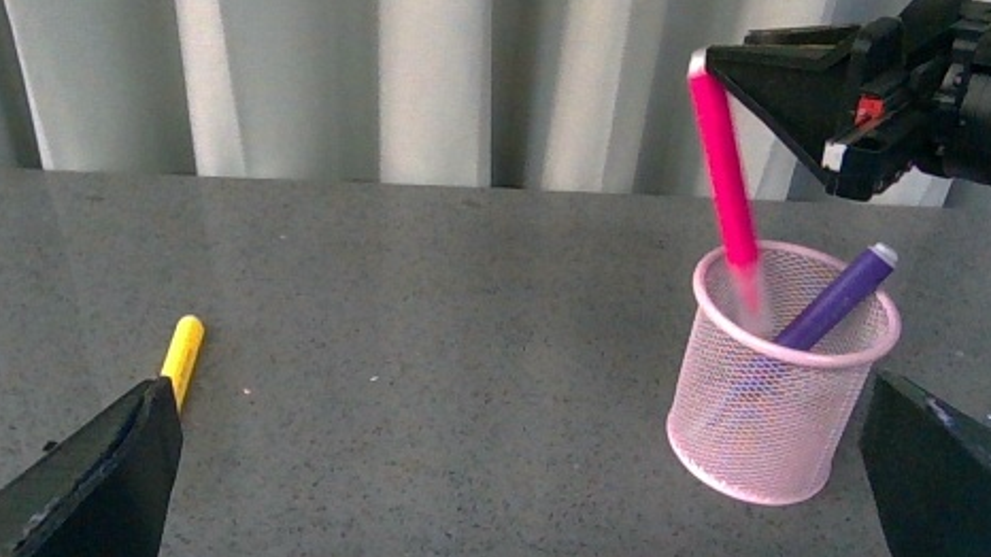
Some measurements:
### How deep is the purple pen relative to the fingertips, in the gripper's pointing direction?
approx. 9.6 in

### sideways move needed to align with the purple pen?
right by 7.5 in

